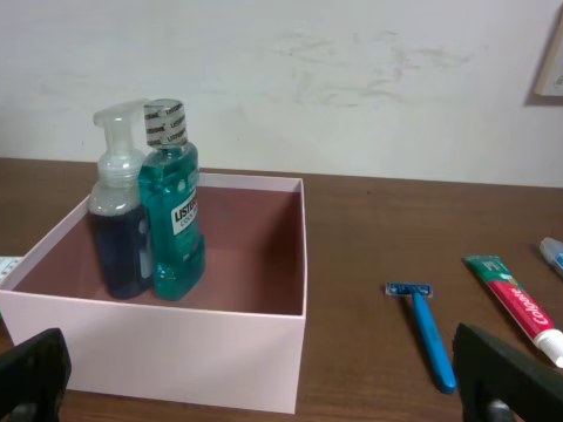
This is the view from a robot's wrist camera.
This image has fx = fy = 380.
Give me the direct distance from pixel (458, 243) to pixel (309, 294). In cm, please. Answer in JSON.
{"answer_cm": 21.4}
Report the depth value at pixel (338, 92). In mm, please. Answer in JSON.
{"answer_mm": 571}
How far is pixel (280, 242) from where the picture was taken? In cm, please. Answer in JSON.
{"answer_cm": 41.5}
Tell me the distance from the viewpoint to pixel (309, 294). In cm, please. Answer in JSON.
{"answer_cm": 37.2}
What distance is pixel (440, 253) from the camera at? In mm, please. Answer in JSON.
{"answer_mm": 449}
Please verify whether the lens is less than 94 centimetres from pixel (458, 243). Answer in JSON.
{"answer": true}
